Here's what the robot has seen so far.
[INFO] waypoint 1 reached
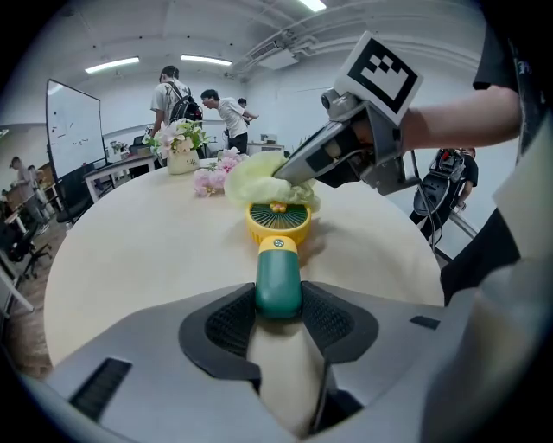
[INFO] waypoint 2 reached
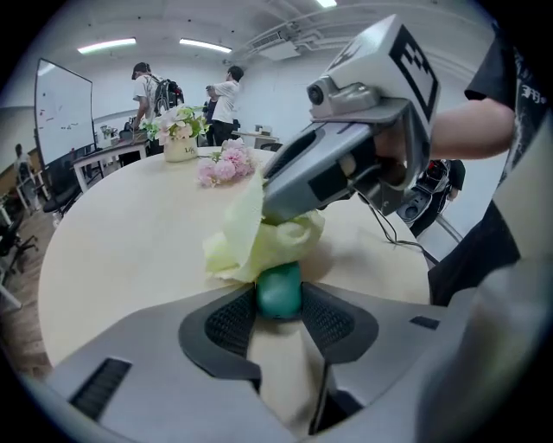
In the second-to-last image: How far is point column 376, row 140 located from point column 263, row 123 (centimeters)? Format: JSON {"value_cm": 463.2}
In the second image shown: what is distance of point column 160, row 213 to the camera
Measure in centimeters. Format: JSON {"value_cm": 16.5}
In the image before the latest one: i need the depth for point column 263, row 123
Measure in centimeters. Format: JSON {"value_cm": 359.3}
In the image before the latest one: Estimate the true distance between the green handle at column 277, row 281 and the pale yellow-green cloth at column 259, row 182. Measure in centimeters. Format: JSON {"value_cm": 11.2}
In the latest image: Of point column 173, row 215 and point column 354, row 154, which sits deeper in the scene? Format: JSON {"value": "point column 173, row 215"}
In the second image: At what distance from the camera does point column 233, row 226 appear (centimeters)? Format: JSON {"value_cm": 8.9}
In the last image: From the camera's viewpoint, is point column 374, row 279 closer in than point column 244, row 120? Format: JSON {"value": true}
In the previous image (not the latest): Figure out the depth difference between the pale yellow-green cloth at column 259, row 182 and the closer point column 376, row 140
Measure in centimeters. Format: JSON {"value_cm": 6.5}
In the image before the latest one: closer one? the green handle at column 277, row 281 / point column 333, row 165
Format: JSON {"value": "green handle at column 277, row 281"}
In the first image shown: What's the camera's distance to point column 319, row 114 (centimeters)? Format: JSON {"value_cm": 235.7}
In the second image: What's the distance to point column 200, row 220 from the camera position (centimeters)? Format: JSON {"value_cm": 17.0}
